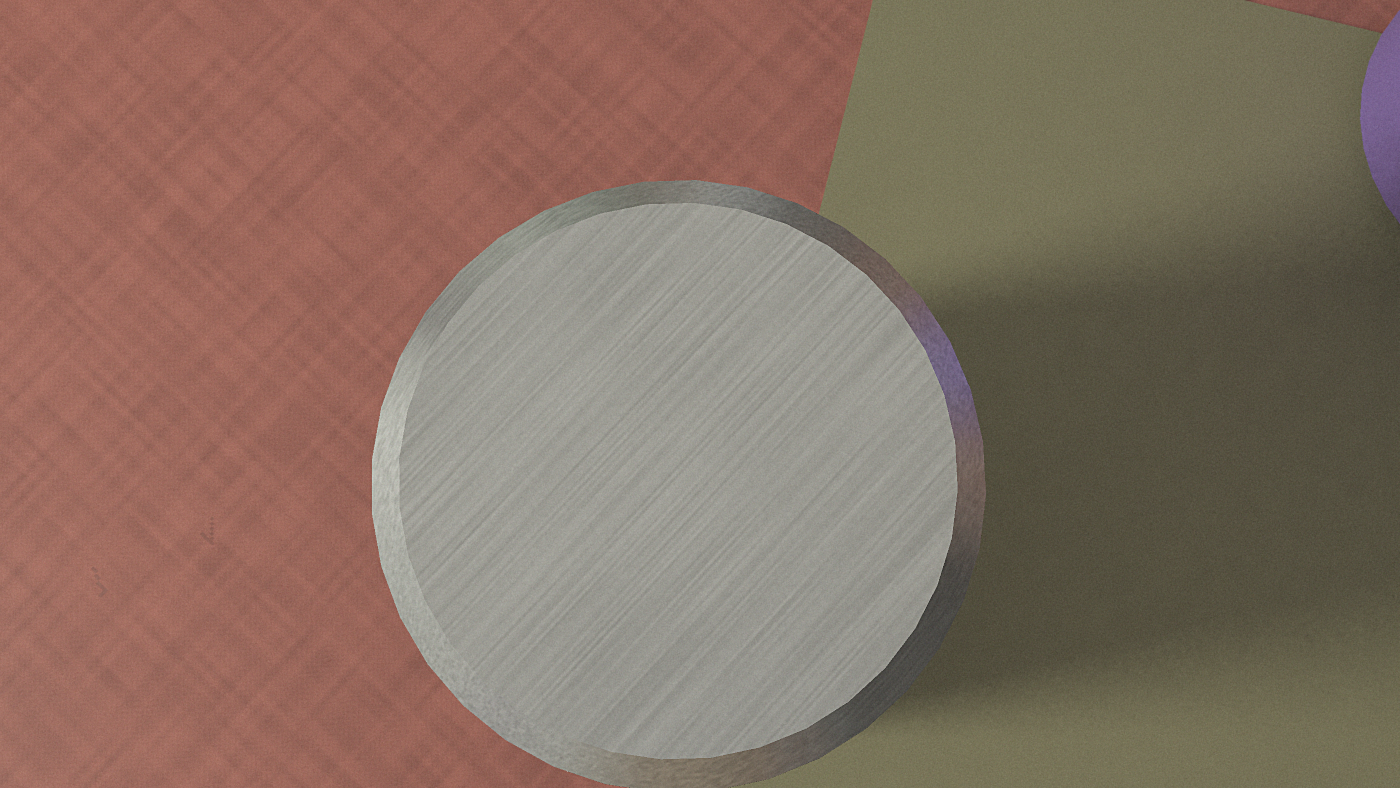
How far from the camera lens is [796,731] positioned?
0.628 feet

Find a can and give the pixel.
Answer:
[678,485]

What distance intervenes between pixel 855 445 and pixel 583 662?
41 millimetres

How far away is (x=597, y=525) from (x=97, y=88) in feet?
0.583

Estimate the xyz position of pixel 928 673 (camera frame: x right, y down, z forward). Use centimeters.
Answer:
(4.1, 5.1, 30.1)

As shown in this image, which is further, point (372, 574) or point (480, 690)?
point (372, 574)

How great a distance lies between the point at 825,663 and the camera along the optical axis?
0.631ft

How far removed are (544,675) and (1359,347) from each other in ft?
0.618

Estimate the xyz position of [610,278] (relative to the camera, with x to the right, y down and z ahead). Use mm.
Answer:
(-11, -14, 199)

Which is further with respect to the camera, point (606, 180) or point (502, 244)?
point (606, 180)

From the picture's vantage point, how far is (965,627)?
30.2 centimetres

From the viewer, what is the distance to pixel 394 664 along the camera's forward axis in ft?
0.990

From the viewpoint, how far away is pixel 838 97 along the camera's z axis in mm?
318

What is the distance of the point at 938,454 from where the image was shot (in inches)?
7.72

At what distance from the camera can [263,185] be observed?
316 mm

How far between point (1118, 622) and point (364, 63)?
17.6 cm

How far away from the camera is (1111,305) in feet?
1.021
